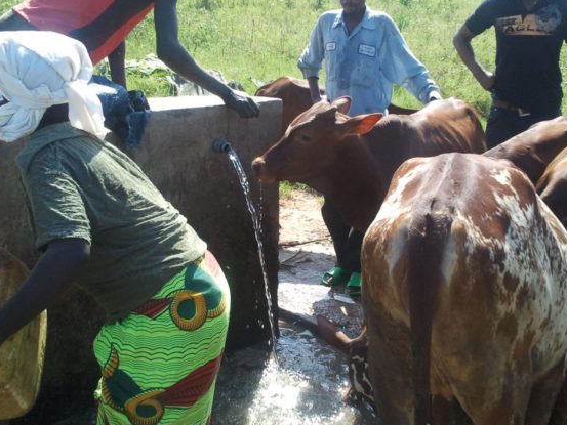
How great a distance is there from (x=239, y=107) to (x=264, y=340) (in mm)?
1552

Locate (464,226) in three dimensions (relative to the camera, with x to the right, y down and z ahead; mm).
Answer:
(648, 51, 2491)

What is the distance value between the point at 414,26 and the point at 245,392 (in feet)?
64.8

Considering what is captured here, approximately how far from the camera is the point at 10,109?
218 cm

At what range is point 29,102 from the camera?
2.13 metres

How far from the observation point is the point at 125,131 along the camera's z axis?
10.8ft

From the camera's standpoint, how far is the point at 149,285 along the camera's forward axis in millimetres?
2242

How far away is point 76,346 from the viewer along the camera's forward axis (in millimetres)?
3566

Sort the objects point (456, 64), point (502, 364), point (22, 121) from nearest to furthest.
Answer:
point (22, 121) < point (502, 364) < point (456, 64)

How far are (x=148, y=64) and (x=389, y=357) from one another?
32.4ft

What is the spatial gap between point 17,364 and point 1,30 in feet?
5.86

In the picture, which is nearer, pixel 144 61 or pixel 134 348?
pixel 134 348

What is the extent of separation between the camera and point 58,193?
1996 mm

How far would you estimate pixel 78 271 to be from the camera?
2.06m

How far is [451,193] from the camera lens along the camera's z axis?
8.72 feet

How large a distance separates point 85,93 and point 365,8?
384 centimetres

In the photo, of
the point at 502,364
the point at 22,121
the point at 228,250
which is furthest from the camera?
the point at 228,250

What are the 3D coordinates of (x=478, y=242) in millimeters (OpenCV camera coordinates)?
(692, 105, 2482)

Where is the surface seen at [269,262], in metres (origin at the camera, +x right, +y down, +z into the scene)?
(-0.09, 0.32, 4.47)

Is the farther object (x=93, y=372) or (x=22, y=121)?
(x=93, y=372)

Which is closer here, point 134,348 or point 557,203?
point 134,348

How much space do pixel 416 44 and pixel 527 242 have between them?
659 inches

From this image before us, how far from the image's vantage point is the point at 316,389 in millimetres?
3939
